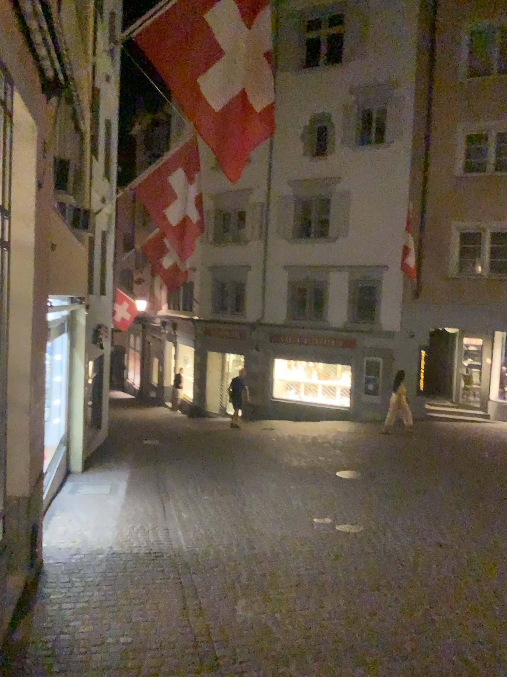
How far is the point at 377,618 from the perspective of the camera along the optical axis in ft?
12.6

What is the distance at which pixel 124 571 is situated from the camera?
4.68 metres

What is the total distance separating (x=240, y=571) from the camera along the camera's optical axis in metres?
4.70

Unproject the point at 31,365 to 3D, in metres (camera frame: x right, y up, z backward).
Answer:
(-1.71, -0.26, -4.38)

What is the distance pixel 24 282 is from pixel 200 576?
106 inches

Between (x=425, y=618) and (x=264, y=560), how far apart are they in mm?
1536

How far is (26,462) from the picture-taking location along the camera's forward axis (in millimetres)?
4160

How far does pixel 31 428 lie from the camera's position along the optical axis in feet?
14.3

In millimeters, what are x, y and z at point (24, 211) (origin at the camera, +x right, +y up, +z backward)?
(-1611, 840, -3982)

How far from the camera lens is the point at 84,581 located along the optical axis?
4441 mm

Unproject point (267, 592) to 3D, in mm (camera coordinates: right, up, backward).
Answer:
(108, -1977, -4285)

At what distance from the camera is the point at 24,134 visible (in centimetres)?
355

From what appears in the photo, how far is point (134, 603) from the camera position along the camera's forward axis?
4.09m

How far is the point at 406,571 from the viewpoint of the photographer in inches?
186
